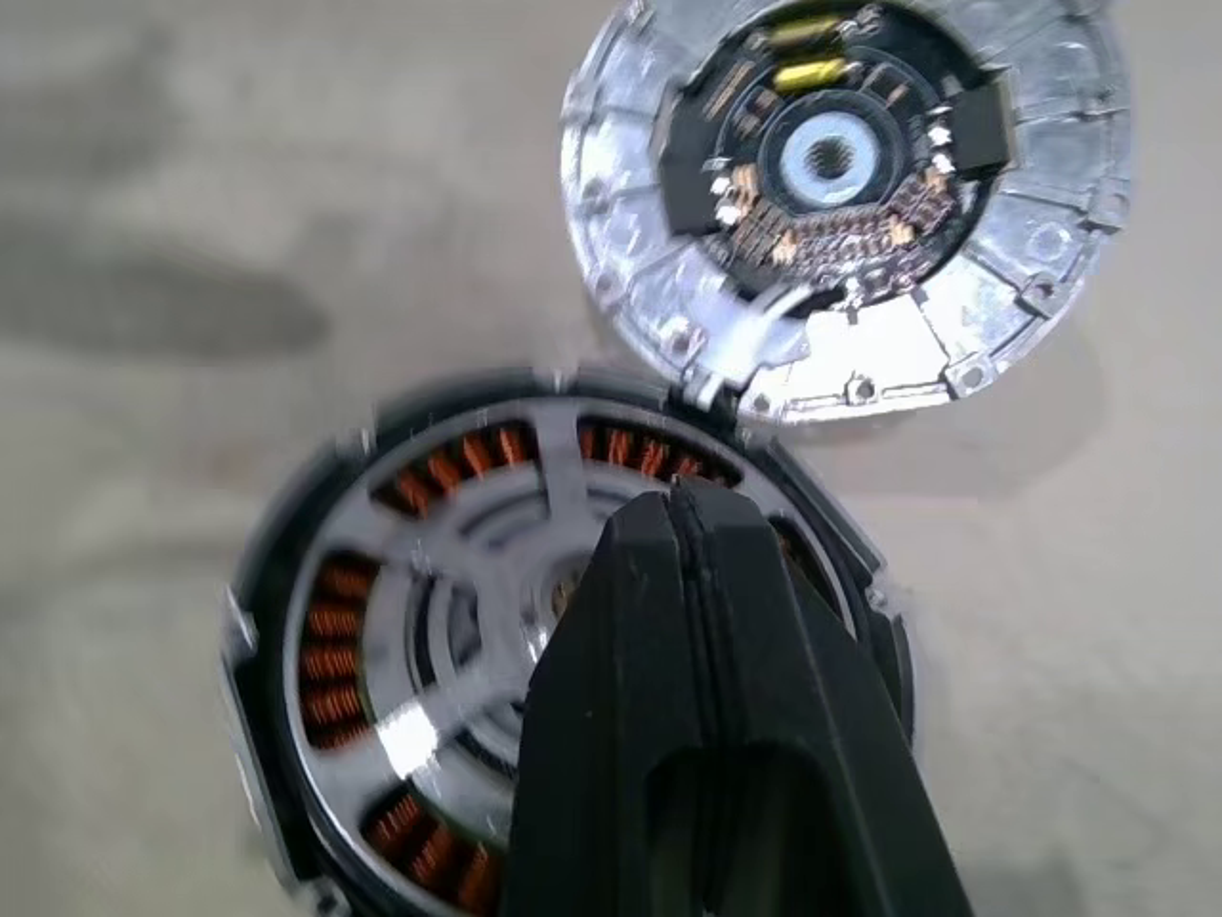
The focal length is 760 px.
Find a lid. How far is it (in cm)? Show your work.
Pixel: (837, 209)
Edges: (568, 212), (1127, 212)
Size in pixels = 1127 - 568 = 559 px
Physical size ≈ 9.1 cm
Distance from the camera = focal length * physical size / size in pixels = 760 * 9.1 / 559 = 12.4 cm
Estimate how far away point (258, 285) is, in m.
0.17
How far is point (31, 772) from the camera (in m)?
0.11
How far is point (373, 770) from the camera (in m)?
0.10
